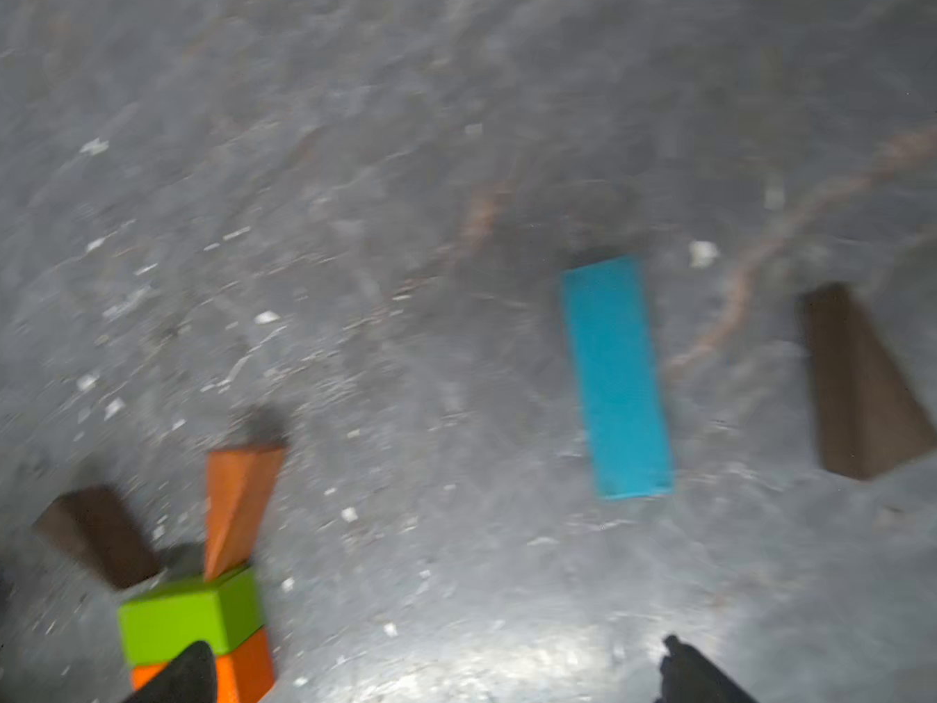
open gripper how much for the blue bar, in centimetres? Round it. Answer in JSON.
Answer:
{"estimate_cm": 3}
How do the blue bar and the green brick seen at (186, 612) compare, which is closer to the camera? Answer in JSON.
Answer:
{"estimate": "blue bar"}
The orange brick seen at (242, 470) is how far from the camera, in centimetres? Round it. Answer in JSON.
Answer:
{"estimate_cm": 22}
